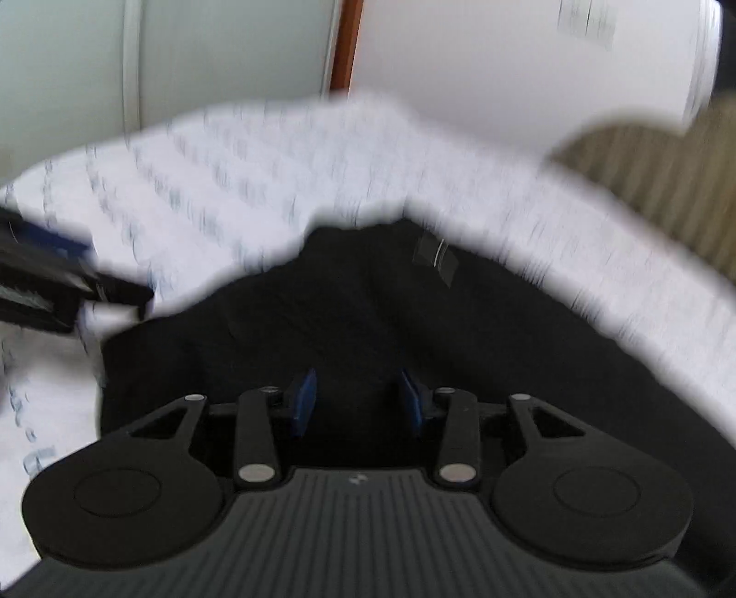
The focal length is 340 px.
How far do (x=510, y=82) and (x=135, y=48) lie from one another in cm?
103.6

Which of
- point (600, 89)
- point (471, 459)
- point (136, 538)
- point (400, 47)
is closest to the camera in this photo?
point (136, 538)

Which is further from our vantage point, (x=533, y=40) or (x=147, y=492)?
(x=533, y=40)

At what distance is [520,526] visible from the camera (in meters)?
0.041

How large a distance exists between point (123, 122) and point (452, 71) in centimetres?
95.8

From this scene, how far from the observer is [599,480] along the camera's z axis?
4.6 centimetres

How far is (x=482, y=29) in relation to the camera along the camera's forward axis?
2.307 feet

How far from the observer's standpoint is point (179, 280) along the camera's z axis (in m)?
0.213

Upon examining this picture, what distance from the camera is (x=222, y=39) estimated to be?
2.507 ft

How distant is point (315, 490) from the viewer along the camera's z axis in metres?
0.053

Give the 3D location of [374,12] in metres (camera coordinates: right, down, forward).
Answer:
(0.057, -0.948, 0.832)

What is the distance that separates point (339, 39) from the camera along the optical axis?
0.985 m

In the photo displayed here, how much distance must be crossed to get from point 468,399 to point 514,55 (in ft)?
3.389

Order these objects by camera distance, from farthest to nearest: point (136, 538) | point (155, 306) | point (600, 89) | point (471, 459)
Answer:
point (600, 89), point (155, 306), point (471, 459), point (136, 538)

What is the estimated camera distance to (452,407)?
85mm

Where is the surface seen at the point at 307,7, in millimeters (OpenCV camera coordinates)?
(-185, -1074, 905)

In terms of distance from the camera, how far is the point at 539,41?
0.633 m

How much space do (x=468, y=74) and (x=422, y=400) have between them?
1073 millimetres

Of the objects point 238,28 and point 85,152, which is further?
point 238,28

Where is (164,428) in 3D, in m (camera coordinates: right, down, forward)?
(-0.050, 0.033, 0.074)

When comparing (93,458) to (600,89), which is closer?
(93,458)

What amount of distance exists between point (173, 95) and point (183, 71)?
0.262ft
